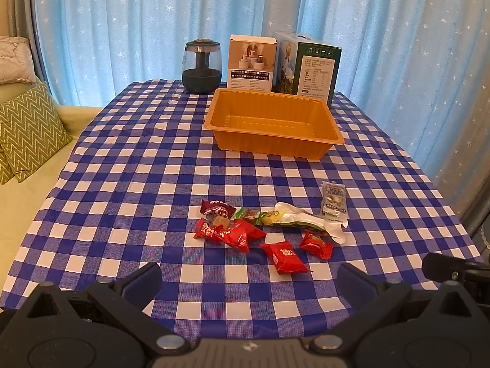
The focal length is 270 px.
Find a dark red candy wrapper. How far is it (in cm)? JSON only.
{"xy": [219, 207], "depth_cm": 39.5}
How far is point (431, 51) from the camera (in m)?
0.749
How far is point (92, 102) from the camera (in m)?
1.200
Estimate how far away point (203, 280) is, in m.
0.318
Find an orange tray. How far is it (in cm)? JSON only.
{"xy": [245, 121], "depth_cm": 63.6}
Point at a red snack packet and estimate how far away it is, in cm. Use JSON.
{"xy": [284, 257], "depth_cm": 32.5}
